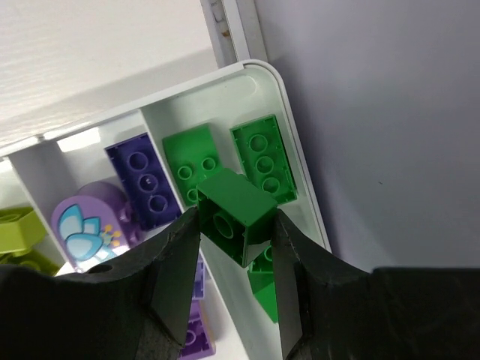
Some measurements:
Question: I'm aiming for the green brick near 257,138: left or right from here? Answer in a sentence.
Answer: That's right.

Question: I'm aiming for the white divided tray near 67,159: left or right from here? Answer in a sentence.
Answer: That's left.

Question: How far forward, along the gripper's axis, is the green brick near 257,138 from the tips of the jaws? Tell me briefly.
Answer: 0.069 meters in the pointing direction.

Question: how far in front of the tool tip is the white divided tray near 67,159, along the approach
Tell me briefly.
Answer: Looks like 0.054 meters.

